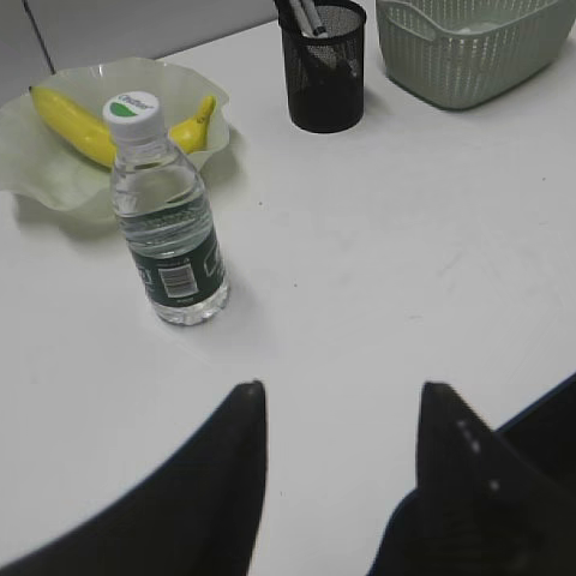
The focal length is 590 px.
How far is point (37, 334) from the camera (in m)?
0.436
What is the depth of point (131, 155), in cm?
33.3
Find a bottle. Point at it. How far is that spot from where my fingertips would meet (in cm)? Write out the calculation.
Where the fingertips would meet: pixel (341, 439), depth ≈ 12.0 cm
Bottle: pixel (166, 229), depth ≈ 36.4 cm
Ahead = object depth − fingertip depth = 36.4 − 12.0 = 24.4 cm
Right of the fingertips ≈ -10.2 cm
Down from the fingertips ≈ -5.7 cm
Straight-line distance = √(ahead² + right² + down²) = √(24.4² + (-10.2)² + (-5.7)²) = 27.1 cm
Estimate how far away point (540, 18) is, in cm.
56.2
